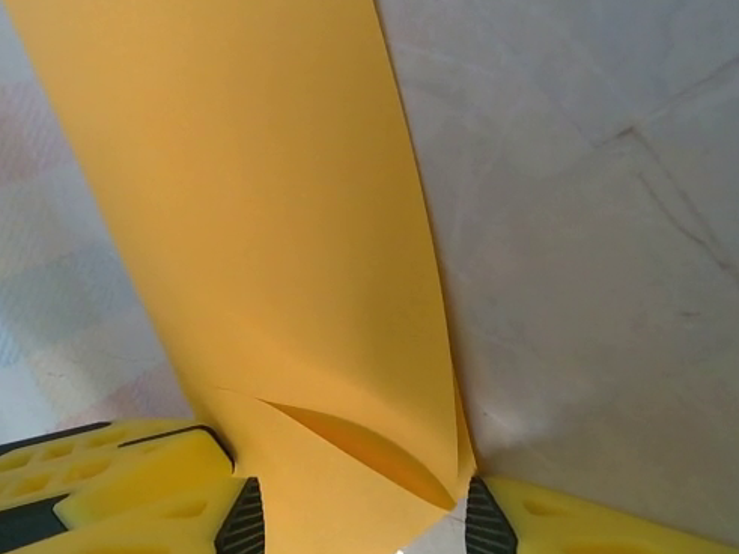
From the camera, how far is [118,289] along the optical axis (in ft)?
0.522

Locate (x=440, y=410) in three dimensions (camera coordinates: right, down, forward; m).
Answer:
(0.011, 0.020, 0.090)

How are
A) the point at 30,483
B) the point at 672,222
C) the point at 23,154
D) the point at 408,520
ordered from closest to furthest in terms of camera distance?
1. the point at 672,222
2. the point at 408,520
3. the point at 30,483
4. the point at 23,154

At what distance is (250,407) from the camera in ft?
0.438

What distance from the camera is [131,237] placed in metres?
0.138

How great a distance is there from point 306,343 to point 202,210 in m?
0.033

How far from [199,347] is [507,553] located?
0.291 ft

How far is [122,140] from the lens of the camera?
0.122 meters

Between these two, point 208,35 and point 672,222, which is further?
point 208,35

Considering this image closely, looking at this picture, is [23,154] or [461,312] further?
[23,154]

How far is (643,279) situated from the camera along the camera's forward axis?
0.061m

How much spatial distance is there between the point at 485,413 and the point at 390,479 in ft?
0.103

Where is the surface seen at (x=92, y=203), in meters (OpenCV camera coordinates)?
(-0.069, -0.018, 0.146)

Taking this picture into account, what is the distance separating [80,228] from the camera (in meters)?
0.159

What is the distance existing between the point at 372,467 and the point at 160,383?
8.4cm

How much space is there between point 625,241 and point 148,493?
0.381 ft

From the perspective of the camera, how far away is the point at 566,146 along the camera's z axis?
61 mm

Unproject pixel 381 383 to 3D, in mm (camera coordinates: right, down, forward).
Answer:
(2, 17, 98)

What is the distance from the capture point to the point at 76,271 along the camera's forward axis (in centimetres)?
17.6

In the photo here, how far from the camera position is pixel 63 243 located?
0.172 meters

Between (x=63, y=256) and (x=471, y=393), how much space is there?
143 mm

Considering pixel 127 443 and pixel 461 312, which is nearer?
pixel 461 312

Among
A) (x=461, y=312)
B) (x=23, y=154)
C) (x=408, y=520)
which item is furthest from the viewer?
(x=23, y=154)
